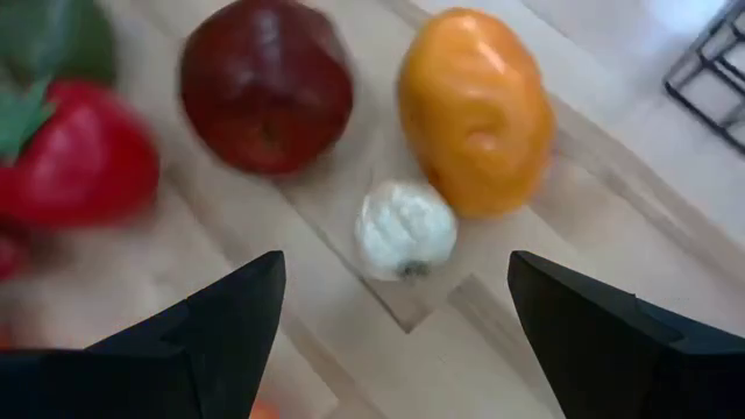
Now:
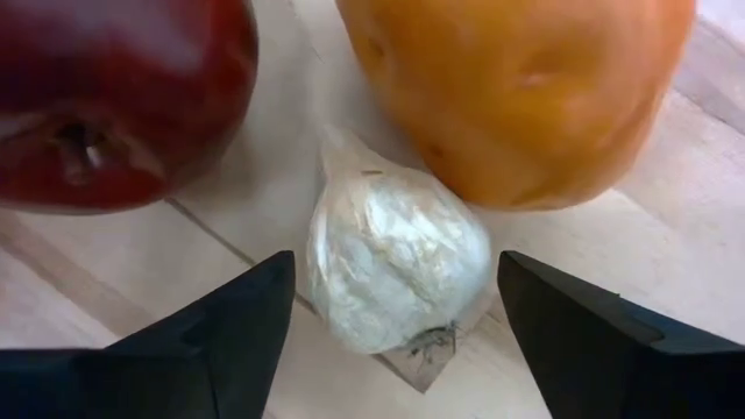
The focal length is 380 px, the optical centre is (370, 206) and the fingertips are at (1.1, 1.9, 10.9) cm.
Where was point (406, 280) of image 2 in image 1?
[405, 226]
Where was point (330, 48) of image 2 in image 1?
[388, 119]
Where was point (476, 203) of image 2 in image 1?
[455, 205]
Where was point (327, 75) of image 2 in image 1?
[384, 132]
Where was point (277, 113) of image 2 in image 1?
[350, 148]
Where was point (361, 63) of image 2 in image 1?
[403, 127]
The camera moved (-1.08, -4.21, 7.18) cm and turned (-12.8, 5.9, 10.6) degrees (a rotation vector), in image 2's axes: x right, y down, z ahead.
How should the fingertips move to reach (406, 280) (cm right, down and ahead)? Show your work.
In image 1: (405, 226)
Lens distortion: small
With the camera's turn undone = (405, 226) rotated by (12.8, -5.9, -10.6) degrees = (361, 138)
Parallax in y = 138 - 280 = -142 px
Pixels from centre = 138 - 206 = -68 px
Depth = (focal length · move down - pixels from centre · move ahead) / parallax = (380 · (-4.21) - (-68) · 7.18) / (-142) = (-1599.8 - (-488.24)) / (-142) = -1111.56 / (-142) = 7.8 cm
Right of the camera = (x - centre x) · depth / focal length = (406 - 370) · 7.8 / 380 = 0.7 cm
Down from the camera = (y - centre y) · depth / focal length = (280 - 206) · 7.8 / 380 = 1.5 cm
From the fingertips = (right, down, depth) - fingertips = (0.7, 1.5, 7.8) - (1.1, 1.9, 10.9) = (-0.4, -0.4, -3.1) cm
Between the fingers? maybe
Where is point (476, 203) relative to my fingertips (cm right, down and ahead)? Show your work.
In image 1: (455, 205)
Lens distortion: small
With the camera's turn undone = (455, 205) rotated by (12.8, -5.9, -10.6) degrees = (407, 107)
Parallax in y = 107 - 203 = -96 px
Pixels from centre = 107 - 206 = -99 px
Depth = (focal length · move down - pixels from centre · move ahead) / parallax = (380 · (-4.21) - (-99) · 7.18) / (-96) = (-1599.8 - (-710.82)) / (-96) = -888.98 / (-96) = 9.3 cm
Right of the camera = (x - centre x) · depth / focal length = (476 - 370) · 9.3 / 380 = 2.6 cm
Down from the camera = (y - centre y) · depth / focal length = (203 - 206) · 9.3 / 380 = -0.1 cm
From the fingertips = (right, down, depth) - fingertips = (2.6, -0.1, 9.3) - (1.1, 1.9, 10.9) = (1.5, -2.0, -1.6) cm
Between the fingers? no
